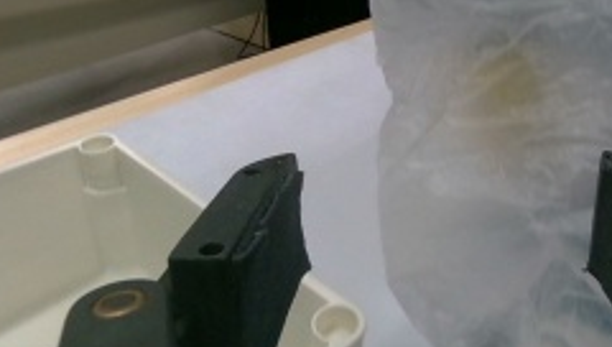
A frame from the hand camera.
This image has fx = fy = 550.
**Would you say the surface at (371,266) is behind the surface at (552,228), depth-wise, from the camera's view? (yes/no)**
Yes

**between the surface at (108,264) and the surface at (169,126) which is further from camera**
surface at (169,126)

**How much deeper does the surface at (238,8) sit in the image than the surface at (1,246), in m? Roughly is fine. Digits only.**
1.68

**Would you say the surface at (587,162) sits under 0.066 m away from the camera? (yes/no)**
No

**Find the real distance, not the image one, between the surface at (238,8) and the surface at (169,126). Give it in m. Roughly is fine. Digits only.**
1.59

